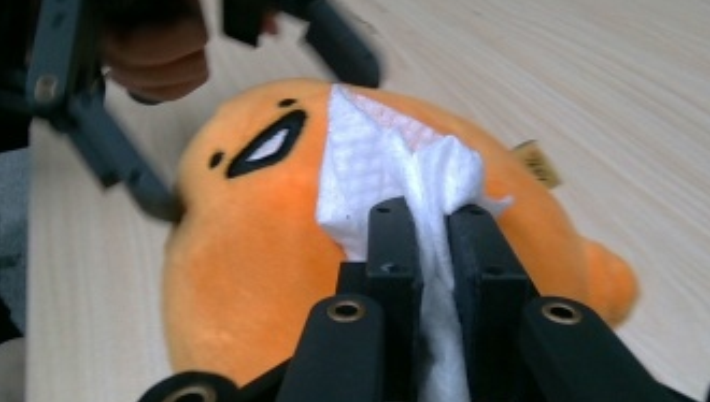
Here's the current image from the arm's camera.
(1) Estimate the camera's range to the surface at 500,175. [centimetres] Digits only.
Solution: 12.2
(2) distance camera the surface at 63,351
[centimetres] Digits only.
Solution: 21.0
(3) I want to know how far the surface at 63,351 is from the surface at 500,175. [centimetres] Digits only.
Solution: 20.1
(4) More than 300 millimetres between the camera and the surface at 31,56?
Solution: No
